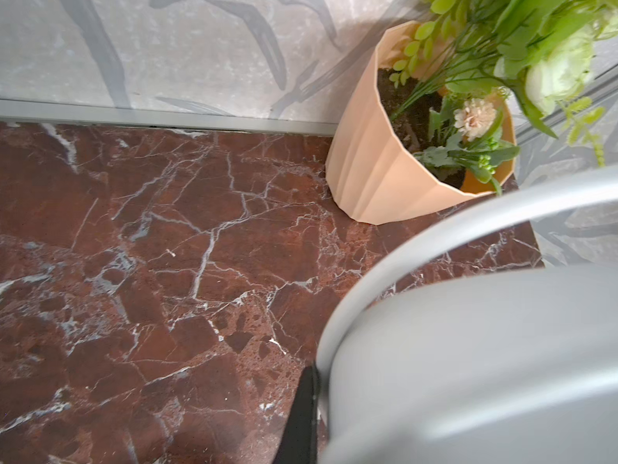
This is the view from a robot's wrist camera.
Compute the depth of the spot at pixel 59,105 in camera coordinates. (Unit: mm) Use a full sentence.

The spot at pixel 59,105 appears at a camera distance of 331 millimeters.

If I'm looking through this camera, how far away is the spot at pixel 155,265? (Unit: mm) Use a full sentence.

The estimated depth of the spot at pixel 155,265 from the camera is 317 millimeters.

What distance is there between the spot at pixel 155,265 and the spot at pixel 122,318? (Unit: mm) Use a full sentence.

Going straight from the spot at pixel 155,265 to the spot at pixel 122,318 covers 60 millimeters.

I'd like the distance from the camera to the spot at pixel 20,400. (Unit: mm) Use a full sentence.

From the lens, the spot at pixel 20,400 is about 255 millimeters away.

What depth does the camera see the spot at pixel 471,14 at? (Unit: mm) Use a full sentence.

The camera sees the spot at pixel 471,14 at a depth of 237 millimeters.

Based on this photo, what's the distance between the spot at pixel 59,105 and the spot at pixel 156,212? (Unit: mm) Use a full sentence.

A string stretched from the spot at pixel 59,105 to the spot at pixel 156,212 would measure 167 millimeters.

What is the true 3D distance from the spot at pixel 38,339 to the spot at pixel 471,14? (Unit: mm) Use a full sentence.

The distance of the spot at pixel 38,339 from the spot at pixel 471,14 is about 507 millimeters.

